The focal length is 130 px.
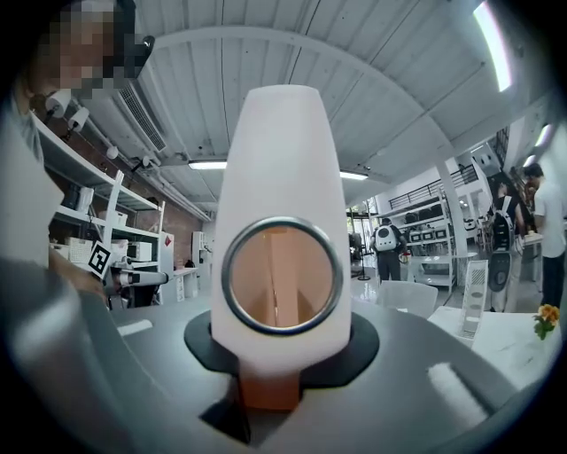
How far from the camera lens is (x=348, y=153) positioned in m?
2.331

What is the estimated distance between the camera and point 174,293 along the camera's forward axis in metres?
2.015

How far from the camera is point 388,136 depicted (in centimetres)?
174.9

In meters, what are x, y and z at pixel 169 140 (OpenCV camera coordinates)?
(-1.872, -1.354, 1.606)

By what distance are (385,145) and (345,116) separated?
93.5cm

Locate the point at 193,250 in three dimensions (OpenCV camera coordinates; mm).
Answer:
(-3271, 1014, 4319)

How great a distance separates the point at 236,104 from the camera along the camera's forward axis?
1.300 metres

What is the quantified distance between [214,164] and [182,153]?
20.23 inches

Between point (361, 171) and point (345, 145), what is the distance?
43.43 inches

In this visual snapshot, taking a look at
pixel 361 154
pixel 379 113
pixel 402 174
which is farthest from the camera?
pixel 402 174

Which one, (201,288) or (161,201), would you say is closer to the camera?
(161,201)

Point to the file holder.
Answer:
[474, 298]

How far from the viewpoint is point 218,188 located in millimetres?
3474

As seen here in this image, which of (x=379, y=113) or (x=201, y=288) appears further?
(x=201, y=288)

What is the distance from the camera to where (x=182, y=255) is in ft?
11.790

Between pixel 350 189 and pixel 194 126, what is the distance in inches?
166.62

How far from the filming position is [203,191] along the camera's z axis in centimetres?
358.9

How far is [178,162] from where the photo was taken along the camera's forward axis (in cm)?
195.7
